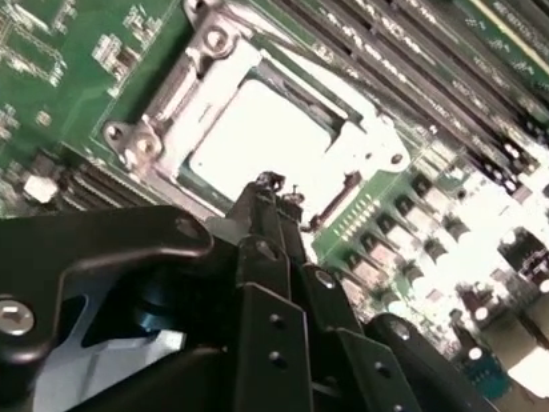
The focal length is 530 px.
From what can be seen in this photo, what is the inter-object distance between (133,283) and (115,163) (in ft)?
0.38

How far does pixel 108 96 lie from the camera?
0.20 meters

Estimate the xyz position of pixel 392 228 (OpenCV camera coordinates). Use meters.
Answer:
(0.047, 0.010, 0.219)

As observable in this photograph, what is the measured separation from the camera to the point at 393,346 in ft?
0.37

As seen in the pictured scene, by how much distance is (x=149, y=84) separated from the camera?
19.5 centimetres

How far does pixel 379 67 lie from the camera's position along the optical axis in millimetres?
196

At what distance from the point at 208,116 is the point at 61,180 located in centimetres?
6.1

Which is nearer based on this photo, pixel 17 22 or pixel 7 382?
pixel 7 382

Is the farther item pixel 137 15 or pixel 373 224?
pixel 373 224

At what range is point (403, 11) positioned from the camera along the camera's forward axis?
189 millimetres

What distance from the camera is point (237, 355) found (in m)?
0.08

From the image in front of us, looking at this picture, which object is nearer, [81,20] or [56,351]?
[56,351]

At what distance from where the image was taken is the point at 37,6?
7.15 inches

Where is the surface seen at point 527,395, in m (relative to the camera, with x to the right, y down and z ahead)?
(0.112, 0.084, 0.239)

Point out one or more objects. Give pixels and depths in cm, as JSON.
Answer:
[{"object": "silver cpu cover", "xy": [184, 94], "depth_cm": 19.1}]

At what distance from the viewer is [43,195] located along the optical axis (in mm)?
189

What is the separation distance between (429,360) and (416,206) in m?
0.11

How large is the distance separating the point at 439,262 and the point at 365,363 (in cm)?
14.1
